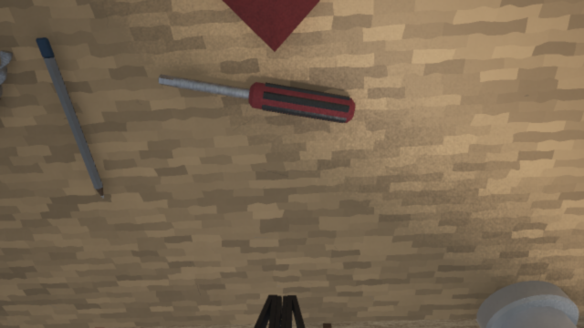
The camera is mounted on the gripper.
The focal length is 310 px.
In the plane at right angles to the fingers, the tool must move to align with the pencil located at (x=70, y=111) by 16.6 centimetres to the left and 4.5 centimetres up.
In the plane at right angles to the fingers, the tool must move to align with the screwdriver located at (x=277, y=98) by 1.1 centimetres to the left and 5.9 centimetres up.
The pencil located at (x=70, y=111) lies ahead of the gripper tips, along the gripper axis, by 12.2 centimetres.
Relative to the camera, the screwdriver located at (x=277, y=98) sits at a depth of 20.7 centimetres.
